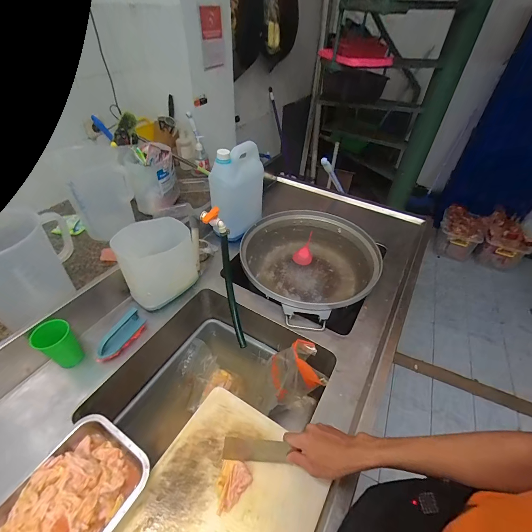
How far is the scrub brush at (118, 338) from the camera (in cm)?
70.5
